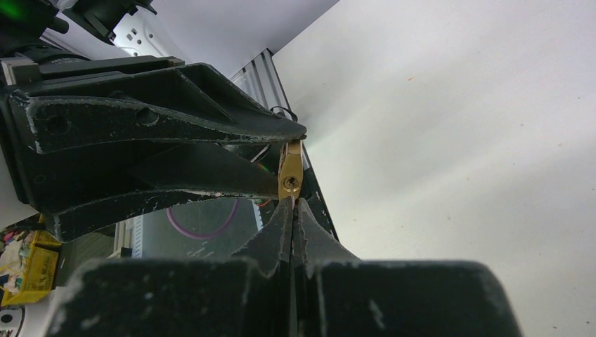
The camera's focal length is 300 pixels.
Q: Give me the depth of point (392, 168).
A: approx. 0.430 metres
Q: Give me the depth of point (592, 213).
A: approx. 0.294 metres
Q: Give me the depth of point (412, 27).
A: approx. 0.498 metres
